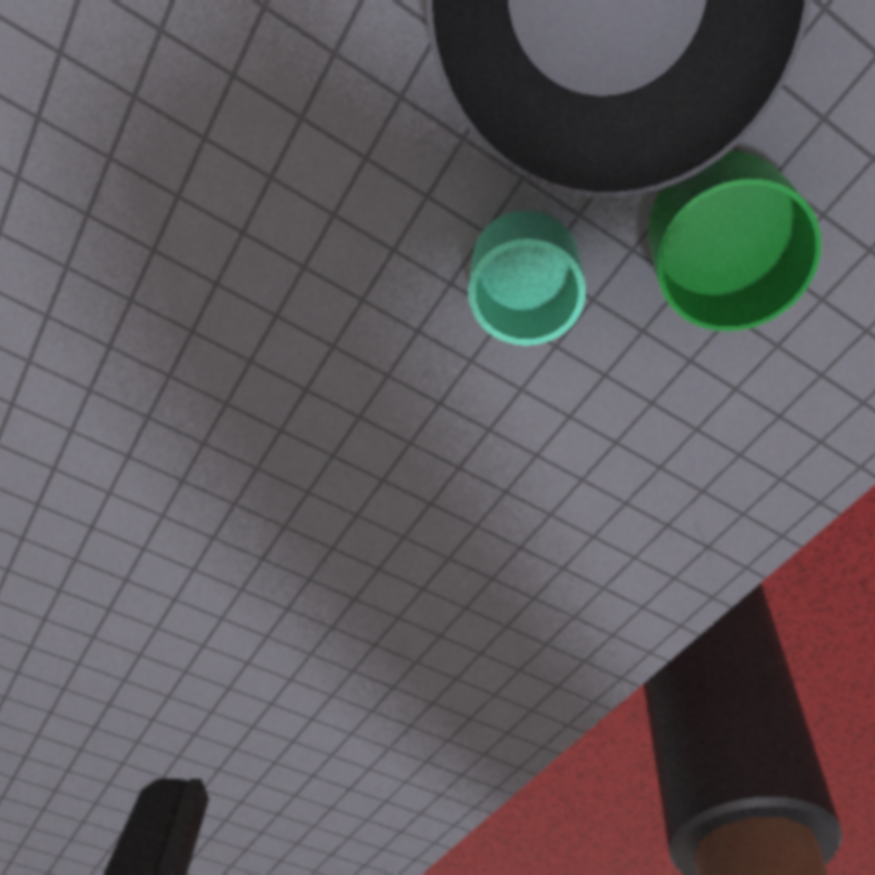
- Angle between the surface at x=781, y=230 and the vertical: 90°
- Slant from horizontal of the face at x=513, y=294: 0°
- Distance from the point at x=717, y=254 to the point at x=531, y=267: 2 in
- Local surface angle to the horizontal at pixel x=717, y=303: 87°
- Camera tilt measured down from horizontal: 54°
